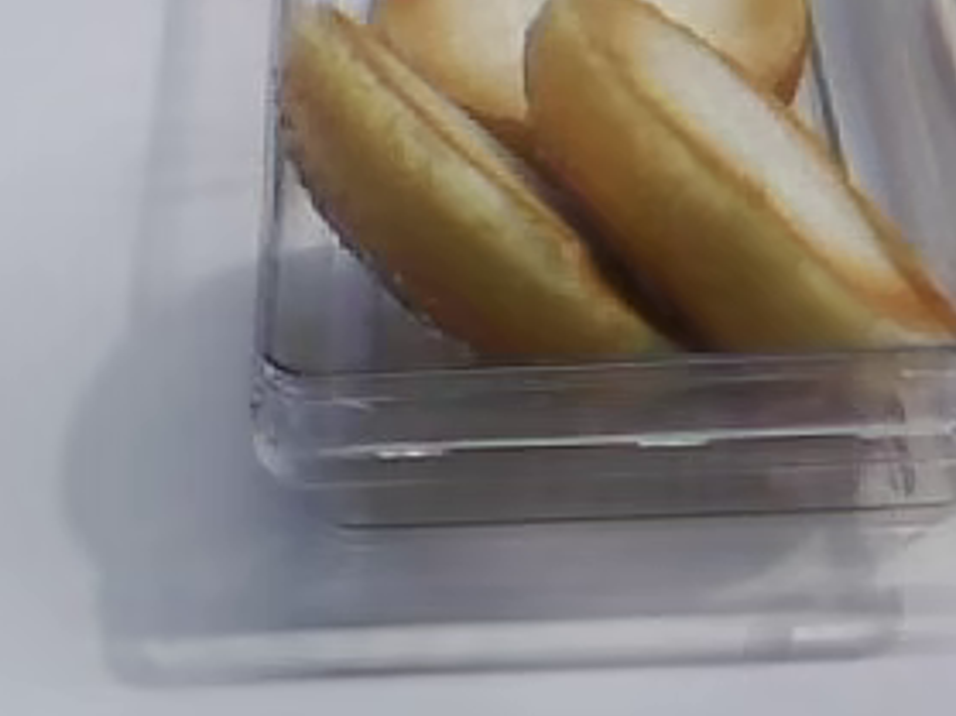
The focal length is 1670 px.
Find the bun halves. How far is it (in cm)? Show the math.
Position in the image: (587, 114)
Edges: (549, 2), (846, 348)
Size in pixels = sqrt((846 - 549)**2 + (348 - 2)**2) = 456 px
Actual size ~ 8.0 cm
Depth = focal length * actual size / size in pixels = 1670 * 8.0 / 456 = 29.3 cm
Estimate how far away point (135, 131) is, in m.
0.398
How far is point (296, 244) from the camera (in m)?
0.363
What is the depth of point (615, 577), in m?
0.316
